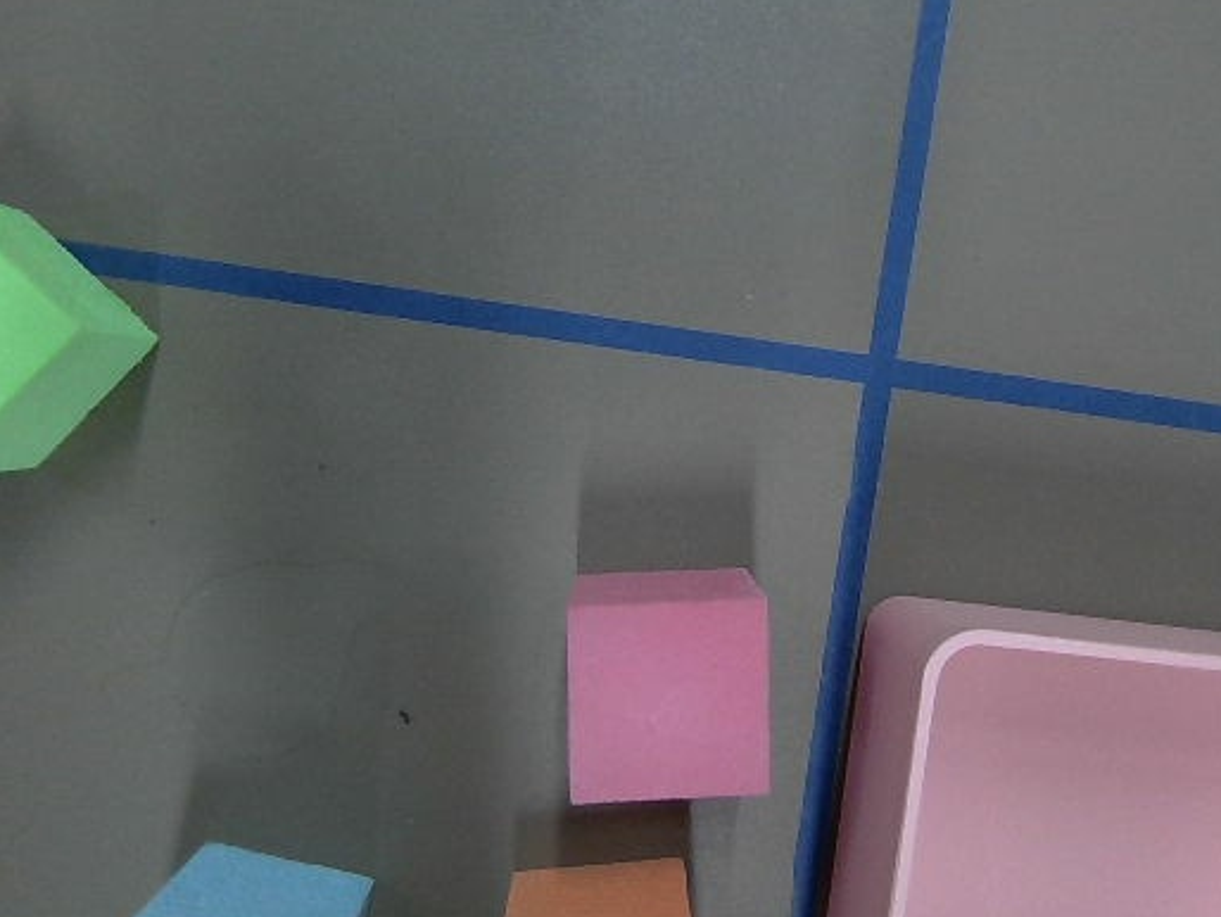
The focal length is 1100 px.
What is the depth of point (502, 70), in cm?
37.2
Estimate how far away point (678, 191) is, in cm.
37.7
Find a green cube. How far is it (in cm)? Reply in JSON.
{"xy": [27, 338], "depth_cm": 31.0}
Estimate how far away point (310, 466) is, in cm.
37.5
